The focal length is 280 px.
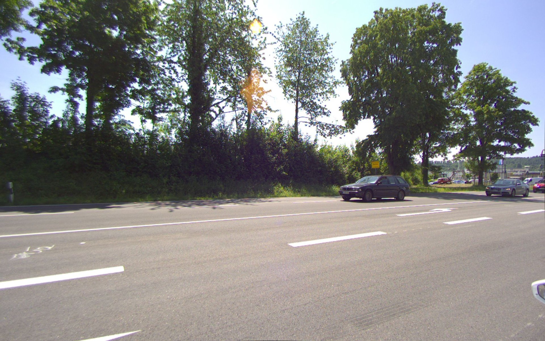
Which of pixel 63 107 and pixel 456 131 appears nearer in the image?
pixel 63 107

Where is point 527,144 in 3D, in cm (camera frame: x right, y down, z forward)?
(3825, -409, 4231)

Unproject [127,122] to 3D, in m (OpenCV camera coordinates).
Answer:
(-10.01, -3.29, 19.02)

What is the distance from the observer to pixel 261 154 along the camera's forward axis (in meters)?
23.4

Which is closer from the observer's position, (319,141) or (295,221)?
(295,221)

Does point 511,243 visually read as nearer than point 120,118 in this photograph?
Yes

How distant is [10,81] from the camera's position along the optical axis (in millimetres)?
15691

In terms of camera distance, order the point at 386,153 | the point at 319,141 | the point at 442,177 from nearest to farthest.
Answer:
1. the point at 319,141
2. the point at 386,153
3. the point at 442,177

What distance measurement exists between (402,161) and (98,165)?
27.7 m

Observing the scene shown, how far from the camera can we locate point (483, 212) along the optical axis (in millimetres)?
11065

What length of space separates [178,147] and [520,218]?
19.1m

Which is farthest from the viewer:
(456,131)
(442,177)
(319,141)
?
(442,177)

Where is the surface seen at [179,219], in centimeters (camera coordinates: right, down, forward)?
(-274, 129, 802)

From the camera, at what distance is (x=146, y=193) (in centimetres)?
1665

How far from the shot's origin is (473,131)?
1505 inches

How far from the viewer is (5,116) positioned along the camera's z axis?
15.5m

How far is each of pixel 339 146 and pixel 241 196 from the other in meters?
20.4

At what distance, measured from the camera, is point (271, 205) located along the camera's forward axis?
11827mm

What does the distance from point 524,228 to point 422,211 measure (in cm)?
301

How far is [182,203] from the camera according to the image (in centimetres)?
1188

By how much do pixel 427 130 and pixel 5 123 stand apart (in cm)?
3257

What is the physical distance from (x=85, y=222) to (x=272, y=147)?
18.7 m

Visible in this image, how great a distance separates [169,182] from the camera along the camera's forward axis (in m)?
18.4
